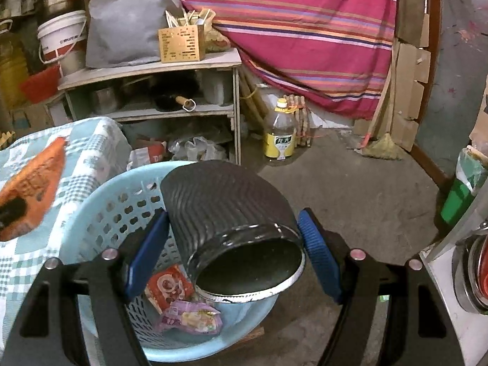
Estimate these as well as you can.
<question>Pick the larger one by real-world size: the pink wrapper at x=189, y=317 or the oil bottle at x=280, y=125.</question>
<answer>the oil bottle</answer>
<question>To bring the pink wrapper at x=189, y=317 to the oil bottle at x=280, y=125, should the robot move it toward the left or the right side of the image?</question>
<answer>right</answer>
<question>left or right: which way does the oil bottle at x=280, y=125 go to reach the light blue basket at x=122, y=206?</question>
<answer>left</answer>
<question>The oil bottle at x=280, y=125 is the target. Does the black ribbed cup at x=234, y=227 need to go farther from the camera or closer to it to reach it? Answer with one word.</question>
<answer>farther</answer>
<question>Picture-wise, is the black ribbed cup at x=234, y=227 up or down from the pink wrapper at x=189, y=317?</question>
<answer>up</answer>
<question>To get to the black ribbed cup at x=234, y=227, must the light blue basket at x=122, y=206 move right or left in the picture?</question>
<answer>right</answer>
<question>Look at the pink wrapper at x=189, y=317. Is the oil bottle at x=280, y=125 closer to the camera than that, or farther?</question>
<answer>farther</answer>
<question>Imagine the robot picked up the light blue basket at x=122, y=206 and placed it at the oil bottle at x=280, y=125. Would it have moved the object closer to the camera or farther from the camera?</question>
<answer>farther</answer>
